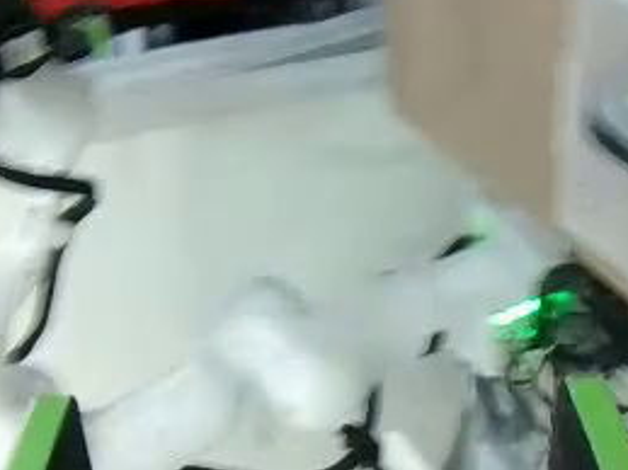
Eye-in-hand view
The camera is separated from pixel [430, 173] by 235 centimeters.
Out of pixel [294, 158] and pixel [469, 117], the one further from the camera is pixel [294, 158].
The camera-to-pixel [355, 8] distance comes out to 287 centimeters.
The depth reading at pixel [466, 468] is 146 centimeters.
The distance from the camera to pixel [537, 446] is 121 centimeters.
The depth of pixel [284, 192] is 219 centimeters.
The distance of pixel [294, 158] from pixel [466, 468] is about 96 centimeters.
